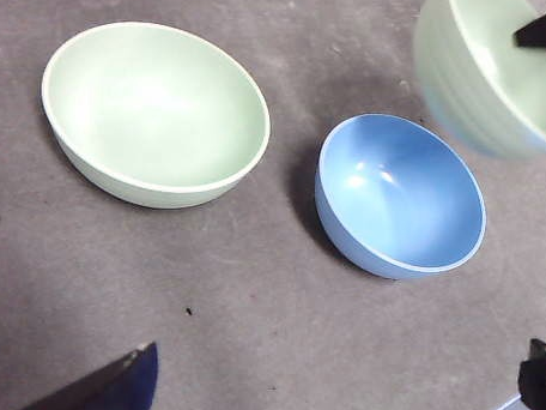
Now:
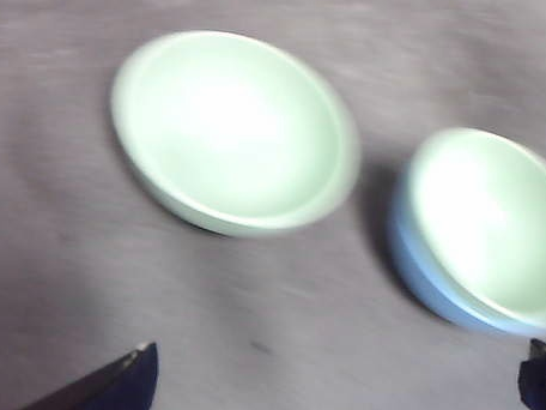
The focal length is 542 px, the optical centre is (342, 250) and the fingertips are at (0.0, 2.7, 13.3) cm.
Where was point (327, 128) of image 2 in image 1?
[252, 107]
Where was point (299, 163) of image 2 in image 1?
[229, 140]
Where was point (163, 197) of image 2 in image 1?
[96, 176]
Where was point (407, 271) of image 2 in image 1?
[334, 234]
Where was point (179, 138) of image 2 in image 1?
[110, 123]
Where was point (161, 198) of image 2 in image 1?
[93, 177]
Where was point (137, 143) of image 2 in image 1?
[69, 129]
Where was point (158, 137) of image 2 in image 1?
[90, 122]
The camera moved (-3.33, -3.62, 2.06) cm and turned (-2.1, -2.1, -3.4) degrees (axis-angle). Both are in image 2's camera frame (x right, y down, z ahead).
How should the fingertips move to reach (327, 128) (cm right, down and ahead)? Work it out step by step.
In image 1: (252, 107)
Lens distortion: small
With the camera's turn undone = (252, 107) rotated by (2.1, 2.1, 3.4) degrees = (281, 82)
Parallax in x = 281 - 327 = -46 px
Pixels from centre = 281 - 342 = -61 px
Depth = (focal length * move right - pixels from centre * move ahead) / parallax = (542 * (-3.33) - (-61) * 2.06) / (-46) = (-1804.86 - (-125.66)) / (-46) = -1679.2 / (-46) = 36.5 cm
Right of the camera = (x - centre x) * depth / focal length = (327 - 342) * 36.5 / 542 = -1.0 cm
Down from the camera = (y - centre y) * depth / focal length = (128 - 250) * 36.5 / 542 = -8.2 cm
Offset = (right, down, depth) - fingertips = (-1.0, -8.2, 36.5) - (0.0, 2.7, 13.3) = (-1.0, -10.9, 23.2) cm
Between the fingers? no
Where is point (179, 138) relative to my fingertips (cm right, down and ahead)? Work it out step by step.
In image 1: (110, 123)
Lens distortion: small
With the camera's turn undone = (110, 123) rotated by (2.1, 2.1, 3.4) degrees = (139, 91)
Parallax in y = 91 - 138 = -47 px
Pixels from centre = 91 - 250 = -159 px
Depth = (focal length * move down - pixels from centre * move ahead) / parallax = (542 * (-3.62) - (-159) * 2.06) / (-47) = (-1962.04 - (-327.54)) / (-47) = -1634.5 / (-47) = 34.8 cm
Right of the camera = (x - centre x) * depth / focal length = (179 - 342) * 34.8 / 542 = -10.5 cm
Down from the camera = (y - centre y) * depth / focal length = (138 - 250) * 34.8 / 542 = -7.2 cm
Offset = (right, down, depth) - fingertips = (-10.5, -7.2, 34.8) - (0.0, 2.7, 13.3) = (-10.5, -9.9, 21.5) cm
Between the fingers? no
